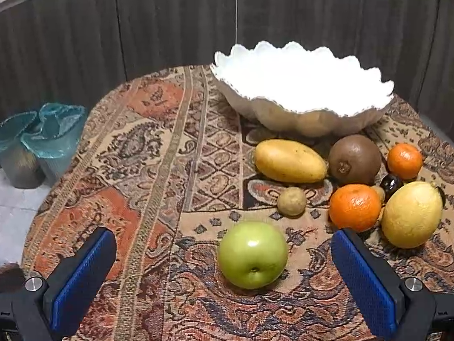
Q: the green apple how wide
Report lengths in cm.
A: 4.6 centimeters
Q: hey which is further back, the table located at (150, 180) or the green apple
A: the table
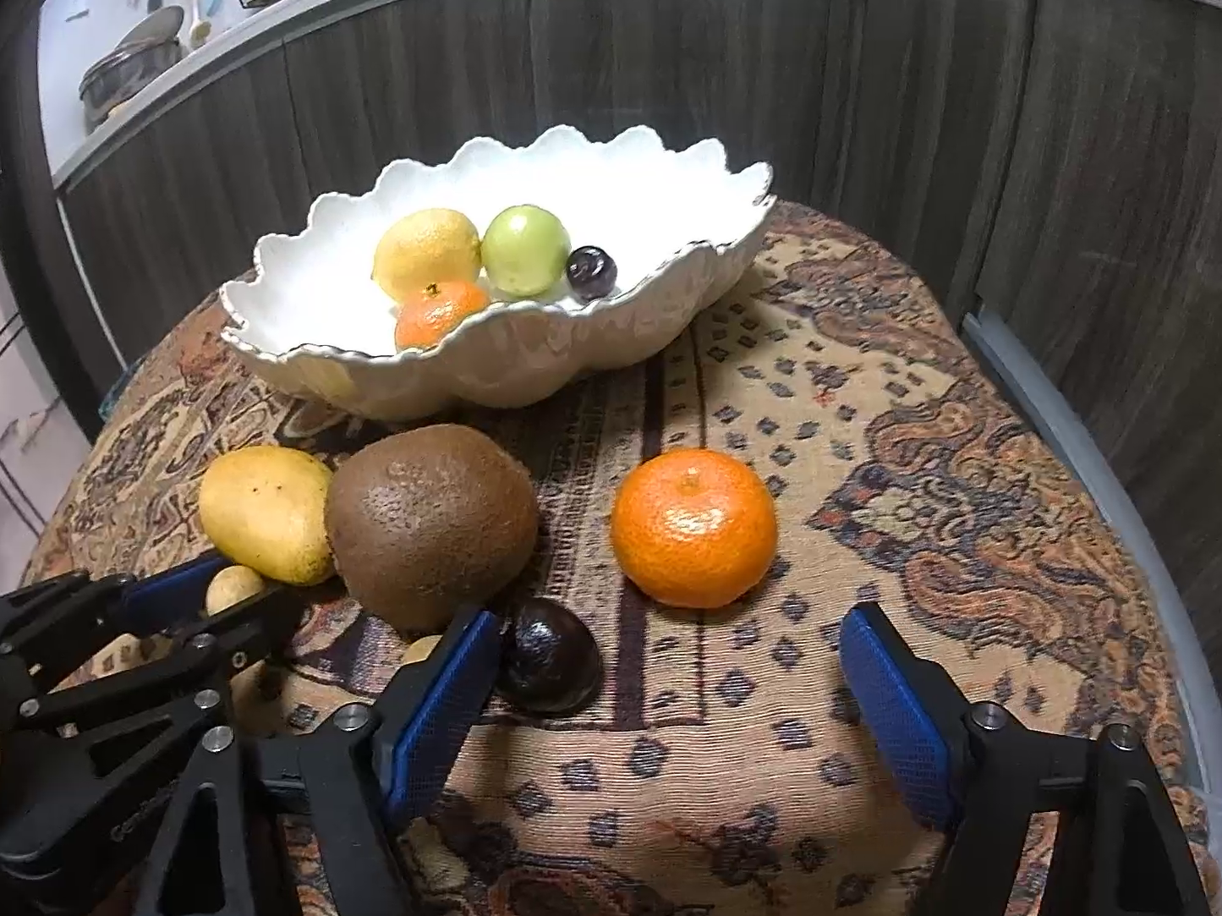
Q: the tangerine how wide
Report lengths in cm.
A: 4.4 centimeters
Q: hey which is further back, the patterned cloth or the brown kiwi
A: the patterned cloth
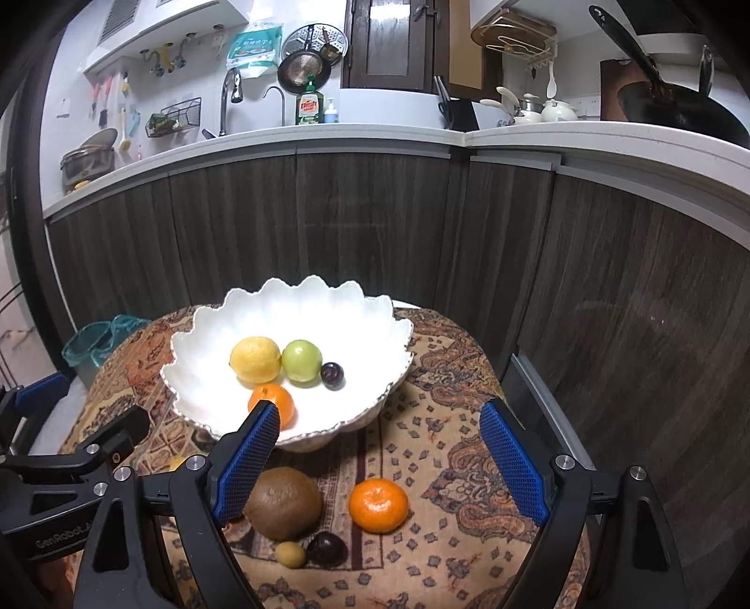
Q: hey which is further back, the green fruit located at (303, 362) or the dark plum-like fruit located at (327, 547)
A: the green fruit
